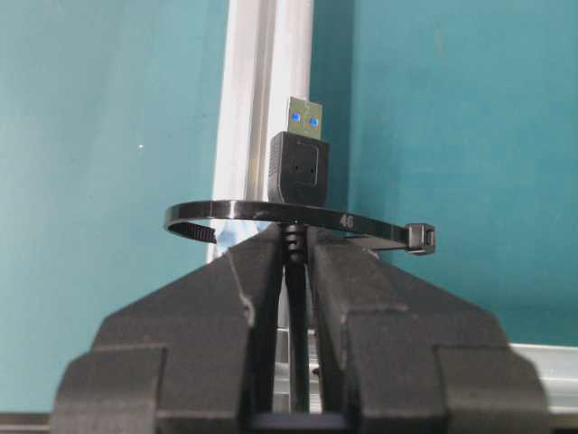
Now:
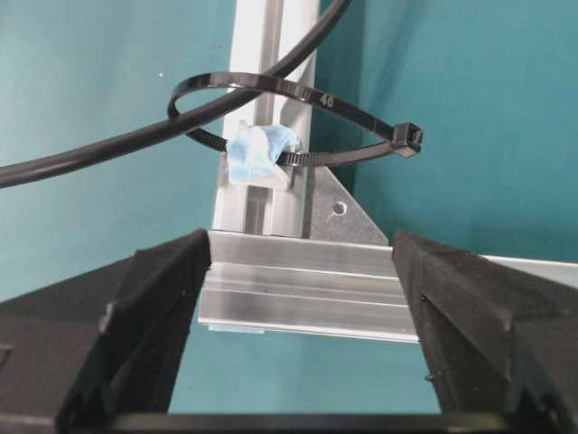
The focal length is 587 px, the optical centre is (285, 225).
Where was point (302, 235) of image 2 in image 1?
hidden
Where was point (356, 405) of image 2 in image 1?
out of view
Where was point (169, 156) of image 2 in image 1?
[150, 235]
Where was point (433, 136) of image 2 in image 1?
[424, 208]
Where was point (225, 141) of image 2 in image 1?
[213, 230]
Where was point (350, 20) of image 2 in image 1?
[336, 87]
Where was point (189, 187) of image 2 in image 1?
[172, 267]
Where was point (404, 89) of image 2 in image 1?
[392, 159]
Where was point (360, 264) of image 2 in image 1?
hidden
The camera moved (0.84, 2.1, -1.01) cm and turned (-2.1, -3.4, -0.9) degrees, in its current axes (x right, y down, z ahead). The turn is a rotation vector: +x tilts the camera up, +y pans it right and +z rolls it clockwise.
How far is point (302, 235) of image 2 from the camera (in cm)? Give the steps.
In image 1: hidden, so can't triangulate
Depth ≈ 19.3 cm
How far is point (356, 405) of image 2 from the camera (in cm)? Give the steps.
In image 1: out of view, so can't triangulate
Depth ≈ 20.7 cm
